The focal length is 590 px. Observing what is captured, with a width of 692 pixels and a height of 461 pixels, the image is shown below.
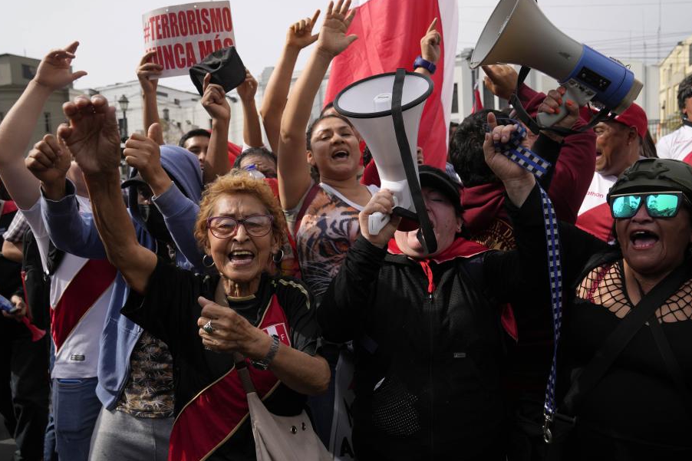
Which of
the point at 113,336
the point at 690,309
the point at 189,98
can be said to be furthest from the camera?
the point at 189,98

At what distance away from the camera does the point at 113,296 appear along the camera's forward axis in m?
2.53

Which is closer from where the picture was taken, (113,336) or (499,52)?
(499,52)

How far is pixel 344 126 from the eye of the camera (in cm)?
293

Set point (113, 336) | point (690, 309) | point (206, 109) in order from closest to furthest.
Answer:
point (690, 309)
point (113, 336)
point (206, 109)

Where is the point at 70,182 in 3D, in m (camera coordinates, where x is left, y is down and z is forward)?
(1.07, -0.19, 2.28)

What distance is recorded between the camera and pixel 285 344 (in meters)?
2.01

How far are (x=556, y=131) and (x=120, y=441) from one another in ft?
6.72

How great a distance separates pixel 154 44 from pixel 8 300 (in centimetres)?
217

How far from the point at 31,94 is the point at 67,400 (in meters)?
1.39

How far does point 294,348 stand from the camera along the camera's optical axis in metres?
1.99

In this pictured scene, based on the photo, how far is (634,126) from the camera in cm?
334

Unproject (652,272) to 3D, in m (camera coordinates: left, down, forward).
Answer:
(-1.07, 0.15, 2.05)

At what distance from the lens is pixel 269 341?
1.82m

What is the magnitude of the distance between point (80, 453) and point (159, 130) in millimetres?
1541

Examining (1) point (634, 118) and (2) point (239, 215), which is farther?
(1) point (634, 118)

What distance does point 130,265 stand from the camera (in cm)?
202

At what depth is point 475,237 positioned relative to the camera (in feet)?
8.77

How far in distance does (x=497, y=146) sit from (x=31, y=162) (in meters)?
1.62

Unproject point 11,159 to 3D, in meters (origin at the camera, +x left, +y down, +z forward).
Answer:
(1.45, -0.31, 2.54)

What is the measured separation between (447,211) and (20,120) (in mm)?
1849

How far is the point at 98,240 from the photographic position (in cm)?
246

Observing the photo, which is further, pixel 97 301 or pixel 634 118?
pixel 634 118
